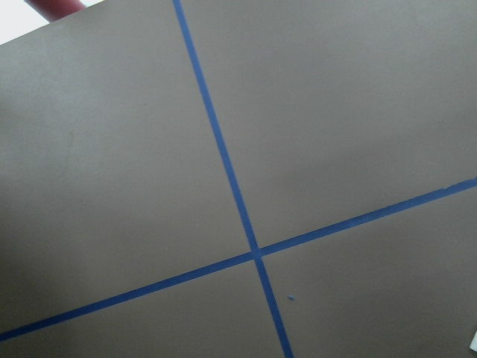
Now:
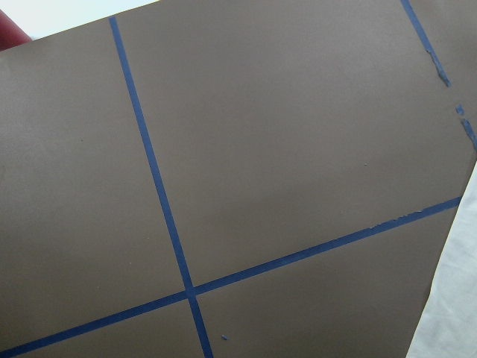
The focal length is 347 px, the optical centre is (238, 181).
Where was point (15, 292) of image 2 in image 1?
[90, 251]
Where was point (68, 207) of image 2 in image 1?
[135, 171]
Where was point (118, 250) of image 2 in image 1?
[184, 212]
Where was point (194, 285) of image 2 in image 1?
[259, 246]
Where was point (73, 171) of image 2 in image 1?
[137, 136]
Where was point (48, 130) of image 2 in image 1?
[111, 96]
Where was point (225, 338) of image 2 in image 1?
[292, 298]
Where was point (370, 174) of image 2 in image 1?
[445, 133]
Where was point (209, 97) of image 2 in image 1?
[270, 55]
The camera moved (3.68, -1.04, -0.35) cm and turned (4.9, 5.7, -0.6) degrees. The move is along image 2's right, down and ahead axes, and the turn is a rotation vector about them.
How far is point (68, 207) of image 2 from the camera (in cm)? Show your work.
Same point in image 1: (135, 171)
Lens distortion: small
Corrected for the turn = (135, 171) rotated by (-4.9, -5.7, 0.6) degrees = (96, 200)
Disparity in x = 96 − 68 = 28 px
Pixels from centre = 96 − 238 = -142 px
Depth = (focal length × move right − pixels from centre × move ahead) ÷ disparity = (347 × 3.68 − (-142) × (-0.35)) ÷ 28 = (1276.96 − 49.7) ÷ 28 = 1227.26 ÷ 28 = 43.8 cm
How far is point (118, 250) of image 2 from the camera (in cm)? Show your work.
Same point in image 1: (184, 212)
Lens distortion: small
Corrected for the turn = (184, 212) rotated by (-4.9, -5.7, 0.6) degrees = (147, 242)
Disparity in x = 147 − 118 = 29 px
Pixels from centre = 147 − 238 = -91 px
Depth = (focal length × move right − pixels from centre × move ahead) ÷ disparity = (347 × 3.68 − (-91) × (-0.35)) ÷ 29 = (1276.96 − 31.85) ÷ 29 = 1245.11 ÷ 29 = 42.9 cm
